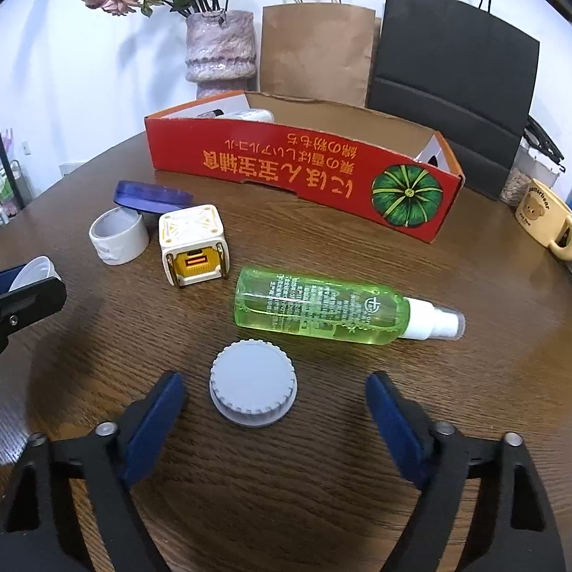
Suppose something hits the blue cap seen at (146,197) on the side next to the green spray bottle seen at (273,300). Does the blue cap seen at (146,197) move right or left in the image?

left

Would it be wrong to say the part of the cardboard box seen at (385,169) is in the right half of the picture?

no

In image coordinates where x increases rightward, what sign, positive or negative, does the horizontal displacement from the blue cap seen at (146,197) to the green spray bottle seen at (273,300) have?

positive

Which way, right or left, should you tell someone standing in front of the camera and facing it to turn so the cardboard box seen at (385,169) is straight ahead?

left

